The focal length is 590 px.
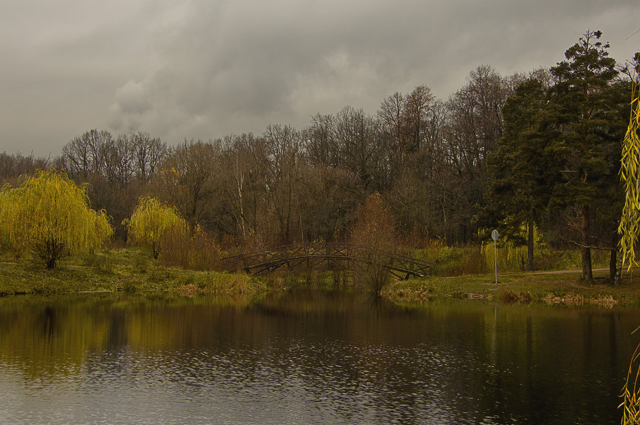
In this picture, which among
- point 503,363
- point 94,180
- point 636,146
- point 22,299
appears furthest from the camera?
point 94,180

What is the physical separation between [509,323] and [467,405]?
10.2m

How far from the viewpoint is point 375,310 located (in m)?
24.5

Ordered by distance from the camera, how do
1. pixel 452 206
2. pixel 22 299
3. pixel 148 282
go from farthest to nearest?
pixel 452 206, pixel 148 282, pixel 22 299

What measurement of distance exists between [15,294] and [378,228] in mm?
18316

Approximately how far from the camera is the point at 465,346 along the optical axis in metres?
15.7

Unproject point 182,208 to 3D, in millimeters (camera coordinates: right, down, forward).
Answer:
(-10474, -316, 45529)

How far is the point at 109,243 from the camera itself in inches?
1834

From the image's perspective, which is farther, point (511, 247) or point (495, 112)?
point (495, 112)

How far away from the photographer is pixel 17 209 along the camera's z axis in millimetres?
29263

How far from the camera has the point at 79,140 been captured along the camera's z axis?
66573 mm

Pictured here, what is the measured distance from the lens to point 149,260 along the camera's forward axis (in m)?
39.0

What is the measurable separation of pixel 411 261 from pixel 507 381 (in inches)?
834

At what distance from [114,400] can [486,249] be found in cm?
2805

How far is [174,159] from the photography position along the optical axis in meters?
49.3

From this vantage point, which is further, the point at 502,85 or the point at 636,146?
the point at 502,85

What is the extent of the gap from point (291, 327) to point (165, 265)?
19.0m

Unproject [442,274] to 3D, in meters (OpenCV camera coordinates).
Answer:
(7.45, 3.80, 35.90)

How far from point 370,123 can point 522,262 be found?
970 inches

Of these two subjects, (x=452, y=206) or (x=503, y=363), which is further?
(x=452, y=206)

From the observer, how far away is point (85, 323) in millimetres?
19482

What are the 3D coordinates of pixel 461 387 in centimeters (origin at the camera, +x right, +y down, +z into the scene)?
(278, 344, 1160)

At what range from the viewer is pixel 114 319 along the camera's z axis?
20.6 meters
